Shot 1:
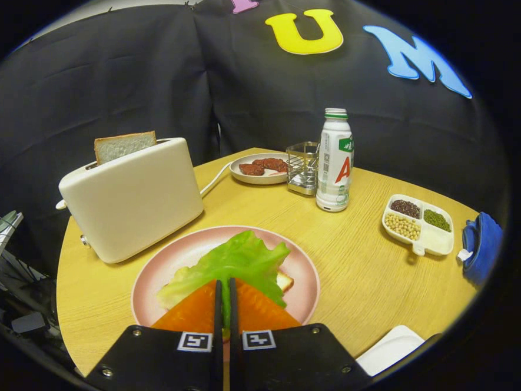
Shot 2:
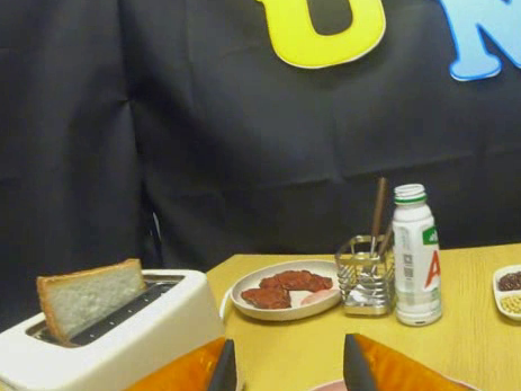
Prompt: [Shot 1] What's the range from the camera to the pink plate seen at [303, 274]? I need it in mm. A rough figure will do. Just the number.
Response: 198

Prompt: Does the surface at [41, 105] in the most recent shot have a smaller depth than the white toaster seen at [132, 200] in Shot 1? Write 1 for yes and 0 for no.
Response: 0

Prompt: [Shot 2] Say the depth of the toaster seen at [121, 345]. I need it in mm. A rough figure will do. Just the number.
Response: 214

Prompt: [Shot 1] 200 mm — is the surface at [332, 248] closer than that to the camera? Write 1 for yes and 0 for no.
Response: 0

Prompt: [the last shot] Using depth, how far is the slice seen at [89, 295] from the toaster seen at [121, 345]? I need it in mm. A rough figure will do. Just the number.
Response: 73

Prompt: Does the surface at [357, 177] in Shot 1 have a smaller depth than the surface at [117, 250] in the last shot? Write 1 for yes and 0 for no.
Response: 1

